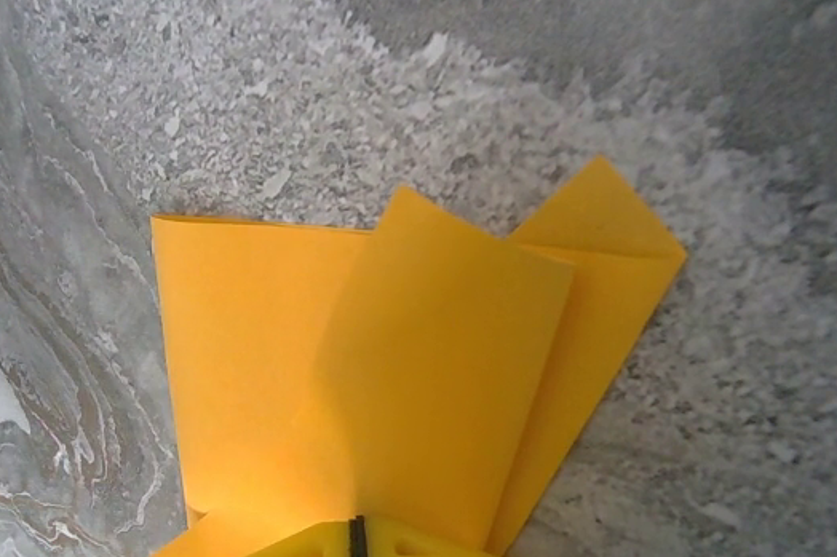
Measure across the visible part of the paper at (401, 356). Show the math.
True span ≈ 4.3 cm
Opposite edges: (384, 216), (423, 530)
Span in pixels = √((423 − 384)² + (530 − 216)²) = 316 px
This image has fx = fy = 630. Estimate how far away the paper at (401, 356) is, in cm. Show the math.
Distance from the camera = focal length × true span / span in pixels = 630 × 4.3 / 316 = 8.6 cm
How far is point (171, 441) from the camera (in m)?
0.12
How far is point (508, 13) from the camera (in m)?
0.06
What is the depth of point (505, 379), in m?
0.07
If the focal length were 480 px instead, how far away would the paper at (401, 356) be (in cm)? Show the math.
Distance from the camera = focal length × true span / span in pixels = 480 × 4.3 / 316 = 6.5 cm
